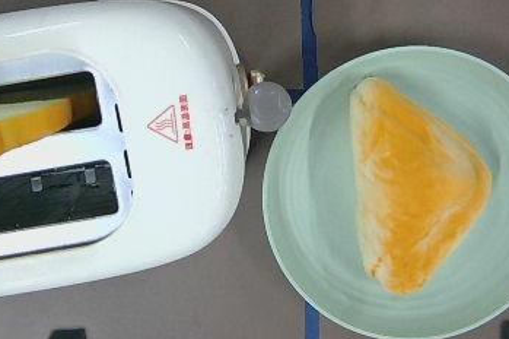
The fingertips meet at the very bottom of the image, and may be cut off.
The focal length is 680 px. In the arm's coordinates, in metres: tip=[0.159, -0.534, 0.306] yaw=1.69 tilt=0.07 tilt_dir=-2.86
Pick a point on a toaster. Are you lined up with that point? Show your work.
Toaster: pixel (124, 192)
Going straight down, the gripper lands at: (264, 166)
Gap right in the picture ≈ -0.067 m
Gap up in the picture ≈ 0.008 m (measured in the arm's xy plane; from this camera angle, the point appears below the landing spot)
Picture right, in the arm's axes = (cos(yaw), sin(yaw)) = (cos(1.69), sin(1.69)) = (-0.119, 0.993)
Picture up, in the arm's axes = (-sin(yaw), cos(yaw)) = (-0.993, -0.119)
Move = gap right × picture right + gap up × picture up = -0.067 × (-0.119, 0.993) + 0.008 × (-0.993, -0.119) = (0.000, -0.067) m
Goal = tip + move = (0.159, -0.534) + (0.000, -0.067) = (0.159, -0.601) m
Length of the move = √(0.000² + (-0.067)²) = 0.067 m
Lined up (within 0.02 m)? 0.067 ≥ 0.02, so no
